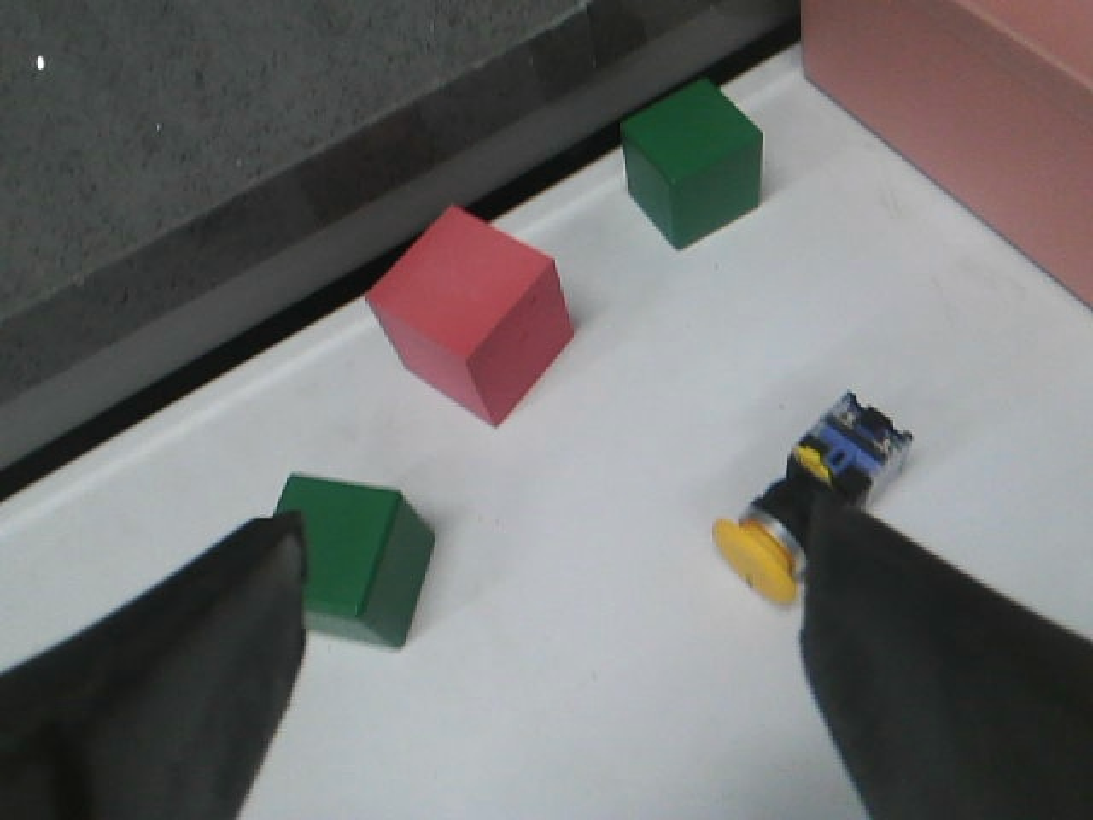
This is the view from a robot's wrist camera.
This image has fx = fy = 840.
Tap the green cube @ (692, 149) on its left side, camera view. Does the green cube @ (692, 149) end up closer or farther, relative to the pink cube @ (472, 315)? farther
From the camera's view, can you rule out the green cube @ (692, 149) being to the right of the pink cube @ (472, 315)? no
